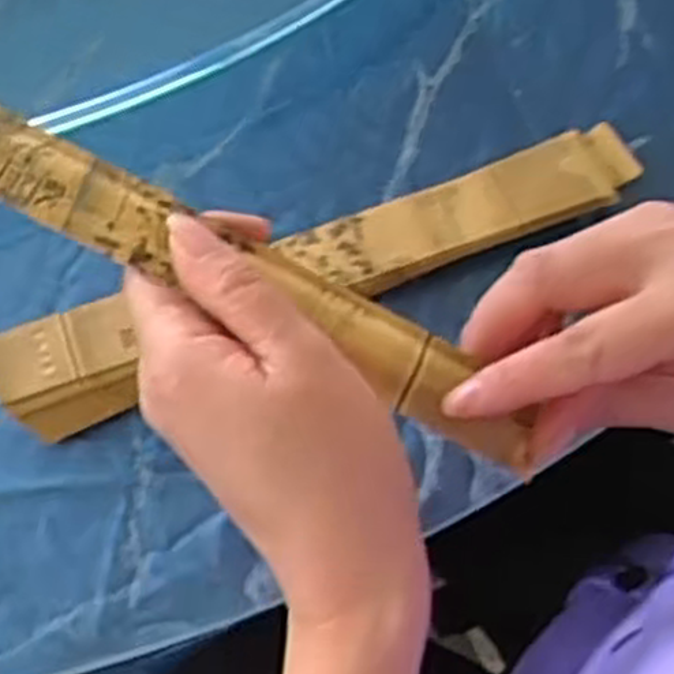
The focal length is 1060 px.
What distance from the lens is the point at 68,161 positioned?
326 mm

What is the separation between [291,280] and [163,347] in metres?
0.05

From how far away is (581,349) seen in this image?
1.014 ft

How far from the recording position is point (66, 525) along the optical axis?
40.7 cm

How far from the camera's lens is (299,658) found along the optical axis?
0.31 m

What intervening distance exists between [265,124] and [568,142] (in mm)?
137

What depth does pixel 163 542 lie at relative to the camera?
403 millimetres

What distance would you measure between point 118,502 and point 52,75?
0.20 metres

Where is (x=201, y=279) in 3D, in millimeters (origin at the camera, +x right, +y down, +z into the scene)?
(-40, -17, 311)

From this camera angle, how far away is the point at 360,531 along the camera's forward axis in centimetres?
29.2

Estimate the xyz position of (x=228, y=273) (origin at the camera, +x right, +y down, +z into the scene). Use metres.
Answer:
(-0.032, -0.019, 0.307)

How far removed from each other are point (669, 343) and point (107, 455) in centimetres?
21.7

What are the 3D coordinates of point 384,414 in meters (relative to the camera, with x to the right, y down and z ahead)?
(0.013, 0.021, 0.305)

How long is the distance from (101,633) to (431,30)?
12.30 inches

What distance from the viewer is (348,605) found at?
0.972 ft

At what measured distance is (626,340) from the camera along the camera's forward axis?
0.31 meters

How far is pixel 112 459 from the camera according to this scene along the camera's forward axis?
0.41 m
